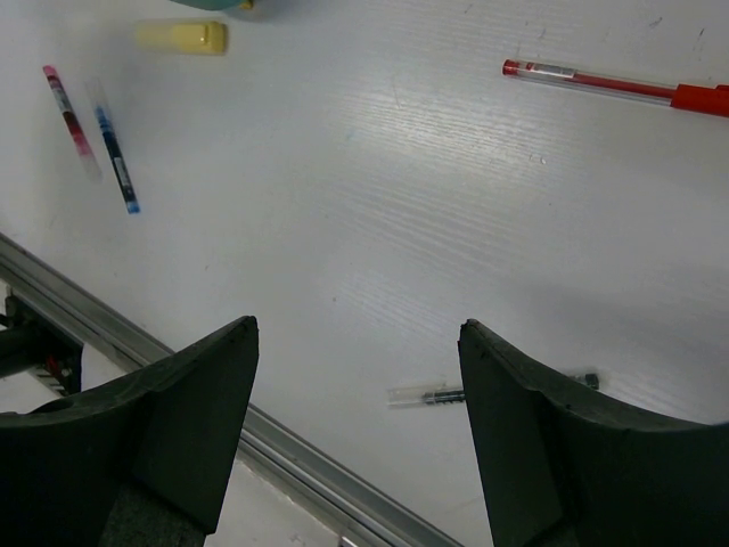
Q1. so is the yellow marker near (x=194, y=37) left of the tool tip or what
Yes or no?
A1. yes

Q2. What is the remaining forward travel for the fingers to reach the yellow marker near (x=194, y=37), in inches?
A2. 11.2 in

